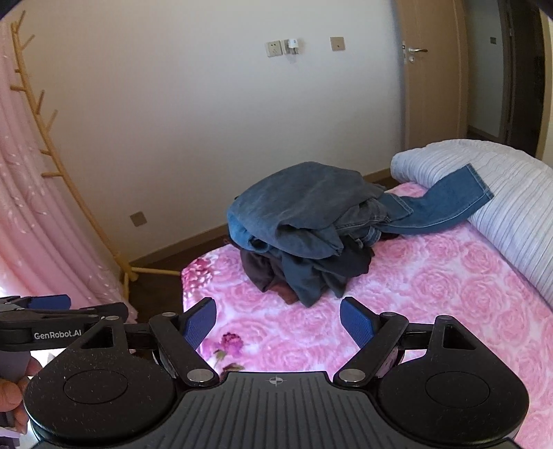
Not the pixel distance, the real one: how far is the surface at 106,164 from the surface at 195,219? Reply in plain English. -> It's about 0.636m.
what depth is the surface at 106,164 at
Reply in plain English. -> Close to 1.125m.
What's the distance to the surface at 103,356 from the camera position? Reply in plain English. -> 0.054m or so.
How far apart are the surface at 353,166 and the surface at 183,372 in real space, point to point? Reply in plain English. -> Estimated: 1.791m.
Find the depth of the surface at 353,166. Reply in plain English. -> Around 1.686m.
Which one is closer to the lens, the surface at 195,219 or the surface at 67,333, in this image? Reply in plain English. -> The surface at 67,333 is in front.
Say how far the surface at 67,333 is from the surface at 103,356. Reply in plain English. -> They're about 0.112m apart.
Along the camera's depth axis, how much farther is the surface at 349,260 than the surface at 183,372? Reply in plain English. -> 0.419m.
